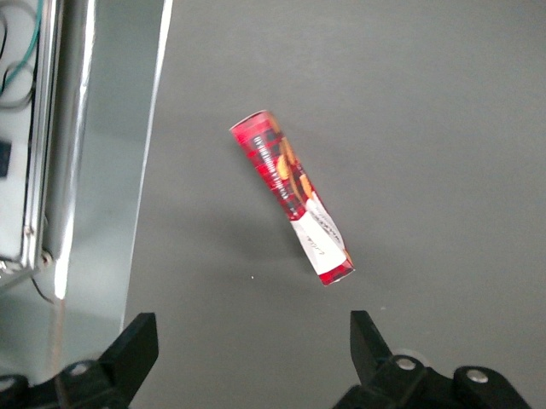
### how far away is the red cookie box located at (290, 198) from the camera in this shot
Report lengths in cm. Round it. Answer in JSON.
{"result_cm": 36}

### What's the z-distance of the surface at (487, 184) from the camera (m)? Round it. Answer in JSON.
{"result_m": 0.46}

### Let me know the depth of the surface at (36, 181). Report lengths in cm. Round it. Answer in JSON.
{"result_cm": 117}

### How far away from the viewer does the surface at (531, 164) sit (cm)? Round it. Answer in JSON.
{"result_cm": 45}

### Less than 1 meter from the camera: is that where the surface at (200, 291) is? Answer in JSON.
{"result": true}

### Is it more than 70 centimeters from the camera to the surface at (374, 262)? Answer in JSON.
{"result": false}

